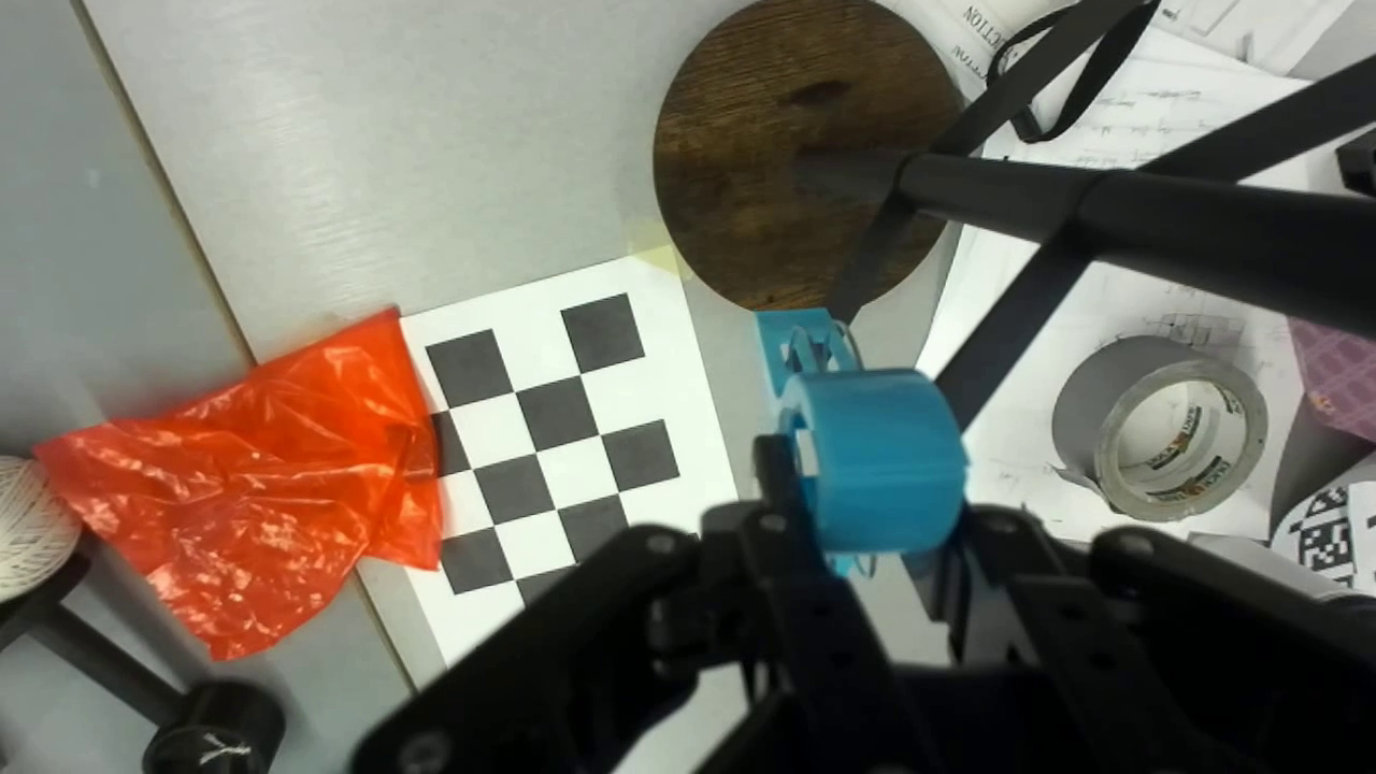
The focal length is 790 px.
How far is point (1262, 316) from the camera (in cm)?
48.2
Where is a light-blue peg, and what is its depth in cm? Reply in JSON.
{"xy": [887, 463], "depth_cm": 13.3}
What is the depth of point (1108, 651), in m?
0.090
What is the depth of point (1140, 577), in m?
0.114
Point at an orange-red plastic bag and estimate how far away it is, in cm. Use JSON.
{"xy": [291, 485], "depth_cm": 44.9}
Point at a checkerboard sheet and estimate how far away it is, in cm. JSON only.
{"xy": [559, 430], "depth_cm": 47.3}
